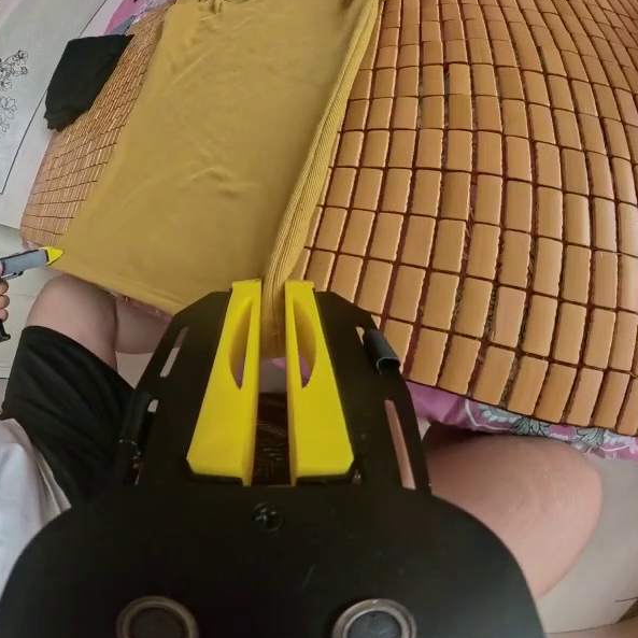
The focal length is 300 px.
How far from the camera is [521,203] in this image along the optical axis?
0.529ft

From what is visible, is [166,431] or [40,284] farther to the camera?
[40,284]

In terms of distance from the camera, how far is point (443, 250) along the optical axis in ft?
0.590

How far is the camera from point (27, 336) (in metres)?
0.303

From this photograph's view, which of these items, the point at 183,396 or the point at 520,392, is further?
the point at 520,392

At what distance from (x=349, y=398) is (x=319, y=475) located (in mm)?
21

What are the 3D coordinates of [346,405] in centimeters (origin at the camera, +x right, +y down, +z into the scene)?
(0.7, 2.1, 7.4)

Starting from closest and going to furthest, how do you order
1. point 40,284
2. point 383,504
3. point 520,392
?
point 383,504 < point 520,392 < point 40,284

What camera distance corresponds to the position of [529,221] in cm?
15.9

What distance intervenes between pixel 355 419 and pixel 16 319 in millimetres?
1364

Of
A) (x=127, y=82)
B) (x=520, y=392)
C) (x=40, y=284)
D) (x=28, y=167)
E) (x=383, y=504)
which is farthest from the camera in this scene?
(x=40, y=284)

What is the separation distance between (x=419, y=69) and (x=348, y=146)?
96mm

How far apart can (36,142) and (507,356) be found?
123.1cm

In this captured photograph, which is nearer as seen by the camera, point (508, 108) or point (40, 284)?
point (508, 108)

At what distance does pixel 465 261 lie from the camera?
0.574 ft

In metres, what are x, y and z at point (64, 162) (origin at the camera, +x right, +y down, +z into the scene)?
(-0.628, -0.378, 0.503)

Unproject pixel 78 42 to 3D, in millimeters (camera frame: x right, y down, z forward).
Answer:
(-647, -763, 418)

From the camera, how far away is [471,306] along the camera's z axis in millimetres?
172

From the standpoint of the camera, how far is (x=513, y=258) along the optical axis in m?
0.163

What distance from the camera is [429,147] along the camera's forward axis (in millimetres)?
185

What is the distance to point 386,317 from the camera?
0.629ft

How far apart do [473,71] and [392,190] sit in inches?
5.02

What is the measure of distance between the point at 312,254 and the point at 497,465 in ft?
0.599
